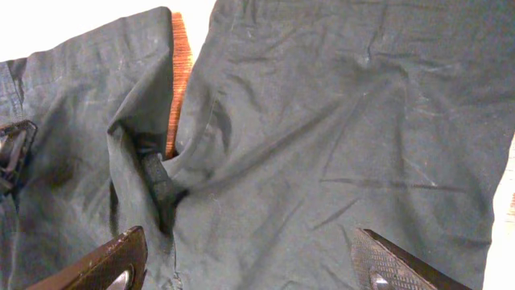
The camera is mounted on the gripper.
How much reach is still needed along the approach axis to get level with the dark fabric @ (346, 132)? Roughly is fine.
Still 14 cm.
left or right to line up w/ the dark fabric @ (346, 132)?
Confirmed: right.
